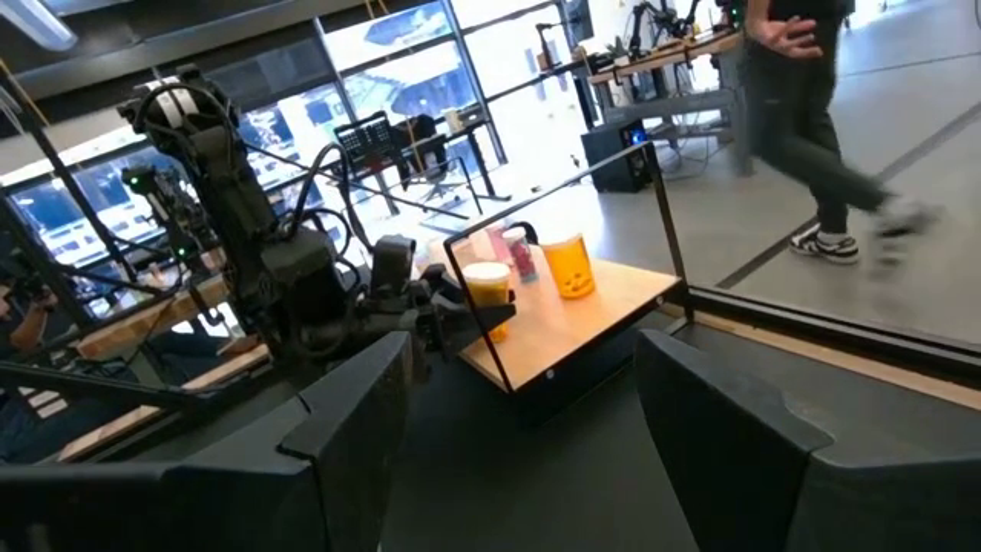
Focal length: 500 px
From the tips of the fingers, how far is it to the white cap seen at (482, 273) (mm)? 350 millimeters.
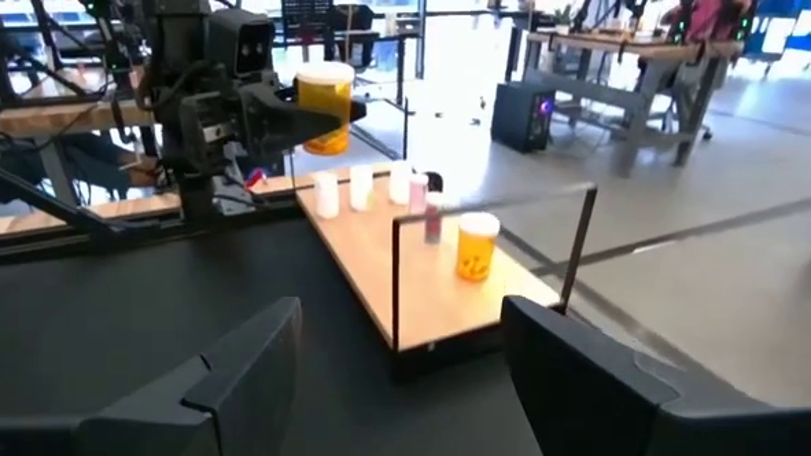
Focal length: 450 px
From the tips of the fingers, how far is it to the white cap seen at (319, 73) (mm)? 330 millimeters.
